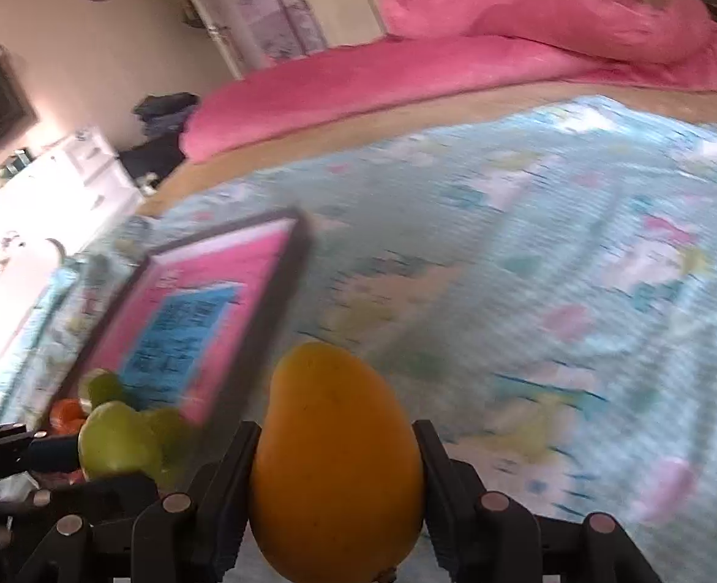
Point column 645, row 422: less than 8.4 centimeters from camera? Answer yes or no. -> No.
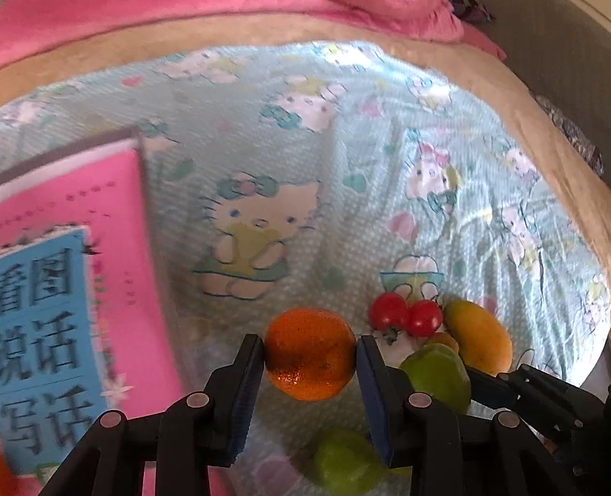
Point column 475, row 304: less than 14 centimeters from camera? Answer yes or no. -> No.
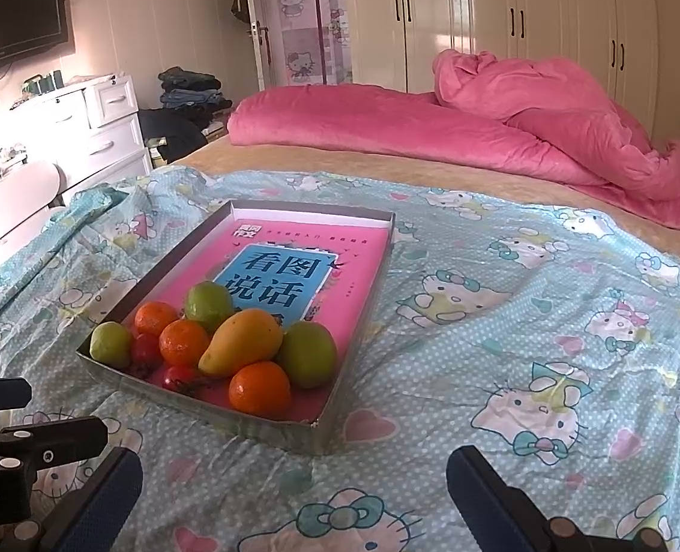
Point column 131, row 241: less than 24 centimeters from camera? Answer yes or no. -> No.
